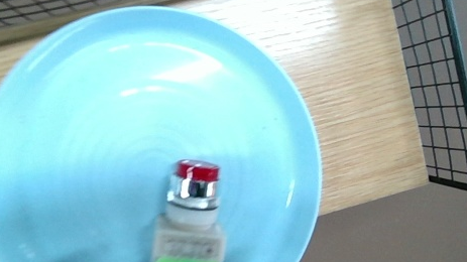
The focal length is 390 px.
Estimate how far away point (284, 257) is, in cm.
22.4
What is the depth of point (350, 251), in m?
0.43
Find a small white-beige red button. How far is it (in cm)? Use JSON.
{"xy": [190, 236], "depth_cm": 19.9}
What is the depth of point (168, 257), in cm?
19.8
